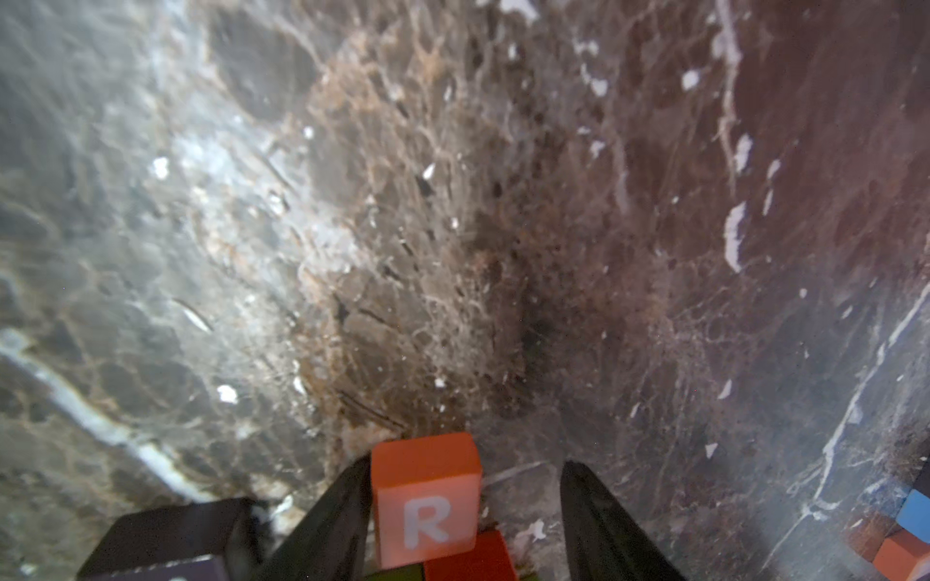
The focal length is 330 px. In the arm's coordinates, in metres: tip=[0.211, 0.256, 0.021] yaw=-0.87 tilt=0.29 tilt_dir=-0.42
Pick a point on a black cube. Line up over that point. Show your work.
Black cube: pixel (166, 543)
Where the gripper would land: (462, 484)
Error right in the image ≈ -0.074 m
Error up in the image ≈ 0.001 m
Image right, in the arm's axes = (cos(yaw), sin(yaw)) = (cos(-0.87), sin(-0.87)) = (0.645, -0.764)
Image up, in the arm's axes = (-sin(yaw), cos(yaw)) = (0.764, 0.645)
Move = error right × image right + error up × image up = -0.074 × (0.645, -0.764) + 0.001 × (0.764, 0.645) = (-0.047, 0.057) m
Goal = tip + move = (0.211, 0.256) + (-0.047, 0.057) = (0.164, 0.313) m
Length of the move = √((-0.047)² + 0.057²) = 0.074 m
Lined up before the move (within 0.02 m)? 0.074 ≥ 0.02, so no
